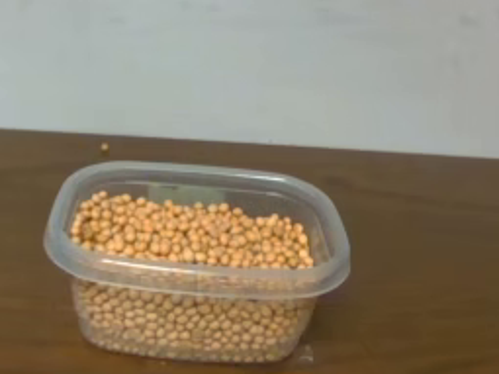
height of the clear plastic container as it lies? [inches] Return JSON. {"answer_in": 2.9}
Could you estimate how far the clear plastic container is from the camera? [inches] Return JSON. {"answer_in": 12.9}
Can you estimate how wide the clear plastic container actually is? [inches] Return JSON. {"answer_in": 5.9}
